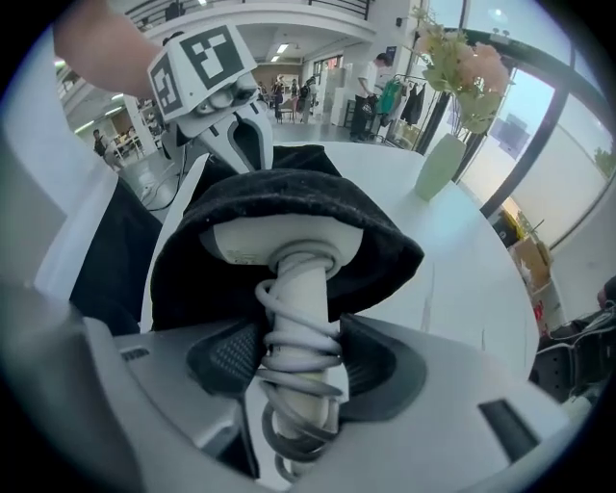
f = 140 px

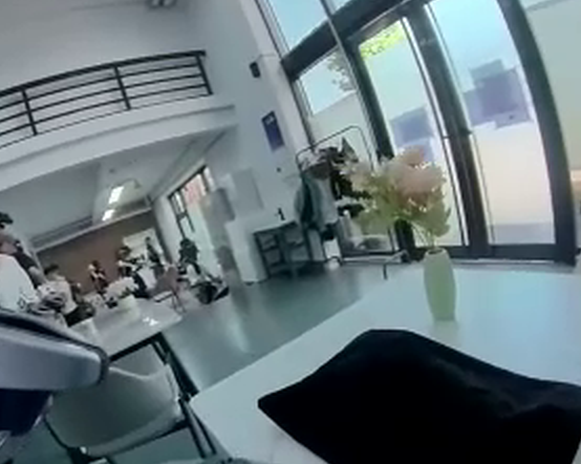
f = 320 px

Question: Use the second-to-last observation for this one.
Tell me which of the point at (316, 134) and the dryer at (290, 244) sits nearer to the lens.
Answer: the dryer at (290, 244)

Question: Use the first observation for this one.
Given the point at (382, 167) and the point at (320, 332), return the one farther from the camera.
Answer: the point at (382, 167)

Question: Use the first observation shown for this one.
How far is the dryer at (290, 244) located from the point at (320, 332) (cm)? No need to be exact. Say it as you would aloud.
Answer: six centimetres

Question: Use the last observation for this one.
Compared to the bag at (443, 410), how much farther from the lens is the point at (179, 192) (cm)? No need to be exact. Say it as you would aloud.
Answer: four hundred ninety-four centimetres

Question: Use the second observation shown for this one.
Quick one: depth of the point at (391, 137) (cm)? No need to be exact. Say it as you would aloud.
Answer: three hundred forty-two centimetres

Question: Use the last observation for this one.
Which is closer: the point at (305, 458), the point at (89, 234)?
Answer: the point at (305, 458)

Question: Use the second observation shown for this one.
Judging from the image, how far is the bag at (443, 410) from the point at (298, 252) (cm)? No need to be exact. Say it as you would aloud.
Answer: three hundred eighty-eight centimetres

